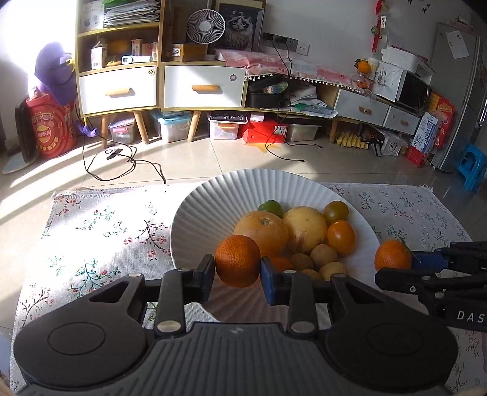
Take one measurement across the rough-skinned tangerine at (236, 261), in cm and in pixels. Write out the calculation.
Physical size ≈ 3.4 cm
Endpoints: (234, 287), (239, 235)
Size in the image = √((239 − 234)² + (287 − 235)²) = 52 px
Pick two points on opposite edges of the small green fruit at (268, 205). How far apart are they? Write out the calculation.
Physical size ≈ 2.4 cm
Endpoints: (261, 203), (283, 211)
Size in the image = √((283 − 261)² + (211 − 203)²) = 23 px
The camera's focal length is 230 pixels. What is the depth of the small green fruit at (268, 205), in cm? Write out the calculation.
Distance = focal length × physical size ÷ size in the image = 230 × 2.4 ÷ 23 = 24.0 cm
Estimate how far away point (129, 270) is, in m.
0.186
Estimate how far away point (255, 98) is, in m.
0.967
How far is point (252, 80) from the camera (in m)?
0.912
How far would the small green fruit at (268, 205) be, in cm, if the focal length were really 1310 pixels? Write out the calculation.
Distance = focal length × physical size ÷ size in the image = 1310 × 2.4 ÷ 23 = 136.7 cm
